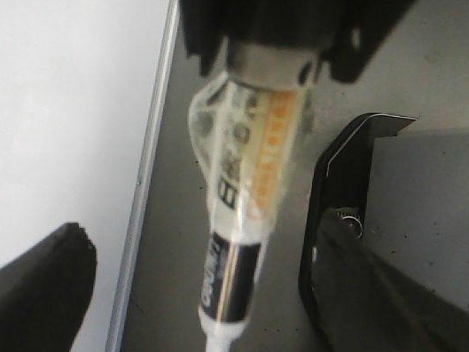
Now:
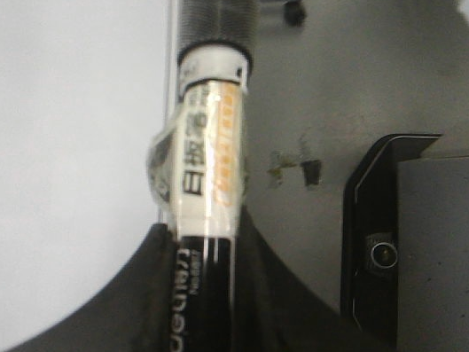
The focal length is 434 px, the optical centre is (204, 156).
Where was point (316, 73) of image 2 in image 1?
hidden
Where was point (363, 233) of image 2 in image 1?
[331, 207]
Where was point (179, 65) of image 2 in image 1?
moved
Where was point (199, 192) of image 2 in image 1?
moved
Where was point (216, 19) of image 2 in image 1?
moved
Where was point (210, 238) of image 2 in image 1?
moved
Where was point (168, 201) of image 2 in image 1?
moved
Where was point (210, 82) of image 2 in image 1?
moved
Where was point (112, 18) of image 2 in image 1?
out of view
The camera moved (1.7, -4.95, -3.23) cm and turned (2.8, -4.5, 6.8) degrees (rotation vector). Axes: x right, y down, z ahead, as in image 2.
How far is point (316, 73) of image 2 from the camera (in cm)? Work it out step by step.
Same point in image 1: hidden, so can't triangulate
Depth by eye ≈ 110.7 cm
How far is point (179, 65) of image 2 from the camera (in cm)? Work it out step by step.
Same point in image 1: it moved, so can't triangulate
Depth by eye ≈ 12.8 cm
